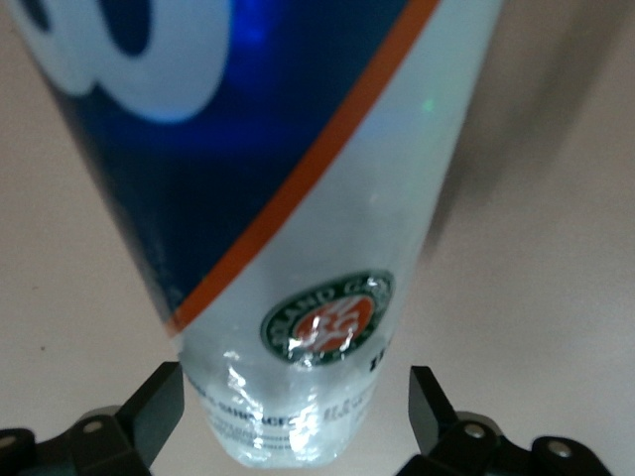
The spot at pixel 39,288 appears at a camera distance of 7 inches.
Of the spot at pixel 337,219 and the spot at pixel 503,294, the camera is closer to the spot at pixel 337,219.
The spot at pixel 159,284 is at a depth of 3 inches.
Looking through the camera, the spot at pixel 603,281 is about 7 inches away.
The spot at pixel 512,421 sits 12 inches from the camera.
